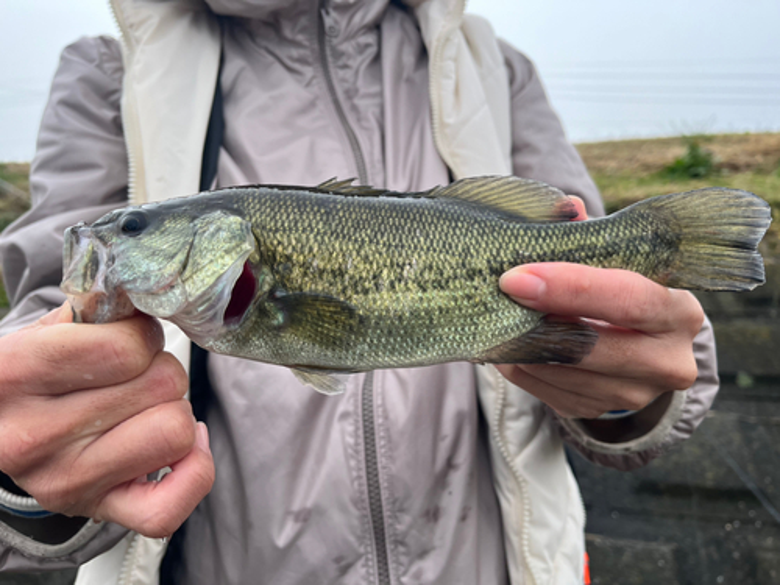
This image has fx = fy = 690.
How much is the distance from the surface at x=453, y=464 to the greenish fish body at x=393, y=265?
around 0.149 m

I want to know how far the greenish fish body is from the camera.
around 0.280 m

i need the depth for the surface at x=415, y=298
around 0.281 m

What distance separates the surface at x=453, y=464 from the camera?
around 0.381 m

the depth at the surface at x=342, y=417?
around 0.371 m

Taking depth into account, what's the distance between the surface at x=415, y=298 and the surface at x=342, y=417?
around 0.117 m

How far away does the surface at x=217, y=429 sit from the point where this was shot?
around 0.381 m

